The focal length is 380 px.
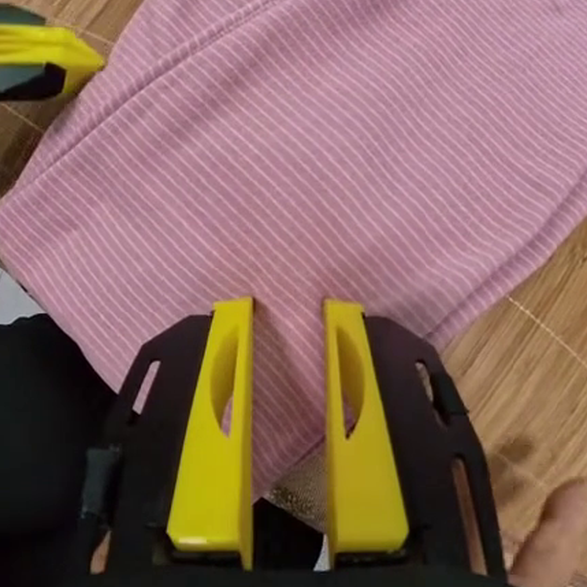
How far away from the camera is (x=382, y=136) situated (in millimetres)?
216

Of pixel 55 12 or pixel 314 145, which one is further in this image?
pixel 55 12

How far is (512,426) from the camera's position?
0.233m

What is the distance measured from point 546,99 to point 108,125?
0.290 metres

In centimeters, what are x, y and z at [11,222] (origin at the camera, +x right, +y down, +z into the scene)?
(-20.1, -5.4, 22.8)

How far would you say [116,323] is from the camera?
23.1 cm

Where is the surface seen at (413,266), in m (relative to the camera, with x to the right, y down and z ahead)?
(0.070, -0.016, 0.215)

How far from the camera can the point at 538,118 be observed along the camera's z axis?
0.205 m

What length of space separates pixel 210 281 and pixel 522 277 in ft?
0.623

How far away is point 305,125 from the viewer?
8.57 inches

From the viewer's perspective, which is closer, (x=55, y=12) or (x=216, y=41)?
(x=216, y=41)

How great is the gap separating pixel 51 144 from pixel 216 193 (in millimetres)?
138

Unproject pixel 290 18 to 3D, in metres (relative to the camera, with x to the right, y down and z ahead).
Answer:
(-0.001, -0.173, 0.207)

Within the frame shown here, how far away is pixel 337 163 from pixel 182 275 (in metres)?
0.113

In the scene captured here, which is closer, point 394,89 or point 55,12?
point 394,89

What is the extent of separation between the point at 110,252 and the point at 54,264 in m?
0.047

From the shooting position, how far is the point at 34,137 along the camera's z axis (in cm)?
26.4

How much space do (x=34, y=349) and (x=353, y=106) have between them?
12.73 inches

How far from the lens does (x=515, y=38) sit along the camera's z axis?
0.207 meters

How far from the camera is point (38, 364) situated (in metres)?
0.293

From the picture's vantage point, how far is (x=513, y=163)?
0.208m
